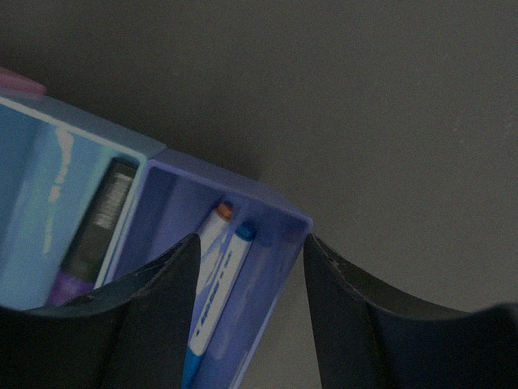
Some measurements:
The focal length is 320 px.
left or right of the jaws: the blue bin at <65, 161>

left

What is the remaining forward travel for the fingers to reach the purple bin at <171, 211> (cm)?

5.1

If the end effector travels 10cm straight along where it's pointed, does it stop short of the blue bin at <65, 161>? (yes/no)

No

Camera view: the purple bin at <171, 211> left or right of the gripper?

left

